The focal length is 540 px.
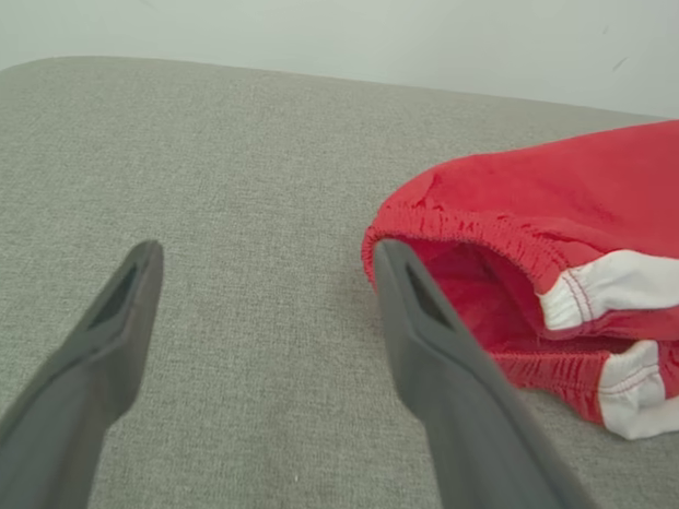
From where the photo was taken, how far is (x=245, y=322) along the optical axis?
0.728ft

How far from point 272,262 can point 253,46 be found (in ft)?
1.39

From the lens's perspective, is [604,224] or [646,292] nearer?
[646,292]

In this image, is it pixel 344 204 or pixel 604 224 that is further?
pixel 344 204

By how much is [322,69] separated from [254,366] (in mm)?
477

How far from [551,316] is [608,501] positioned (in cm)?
6.6

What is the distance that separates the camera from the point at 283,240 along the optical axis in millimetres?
258

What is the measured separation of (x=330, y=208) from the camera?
28.3 centimetres

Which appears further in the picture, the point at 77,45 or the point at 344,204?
the point at 77,45

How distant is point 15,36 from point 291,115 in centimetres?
43.4

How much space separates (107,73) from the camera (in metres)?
0.39

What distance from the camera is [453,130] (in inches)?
14.83

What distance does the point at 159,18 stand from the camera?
1.846ft

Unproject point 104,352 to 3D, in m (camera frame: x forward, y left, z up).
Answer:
(0.074, 0.033, -0.014)

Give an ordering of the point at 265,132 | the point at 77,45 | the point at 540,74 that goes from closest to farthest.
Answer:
the point at 265,132, the point at 77,45, the point at 540,74

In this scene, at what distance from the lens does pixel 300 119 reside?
36.0cm

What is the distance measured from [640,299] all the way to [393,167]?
0.16m

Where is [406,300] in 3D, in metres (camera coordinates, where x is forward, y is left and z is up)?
(0.086, -0.010, -0.007)

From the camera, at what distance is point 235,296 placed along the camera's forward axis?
23.1 centimetres

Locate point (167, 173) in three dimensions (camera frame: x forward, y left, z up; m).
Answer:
(0.288, 0.096, 0.045)

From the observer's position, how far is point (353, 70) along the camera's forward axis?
612 millimetres

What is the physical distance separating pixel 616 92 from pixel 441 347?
2.223ft

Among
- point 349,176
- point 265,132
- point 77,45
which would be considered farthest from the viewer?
point 77,45
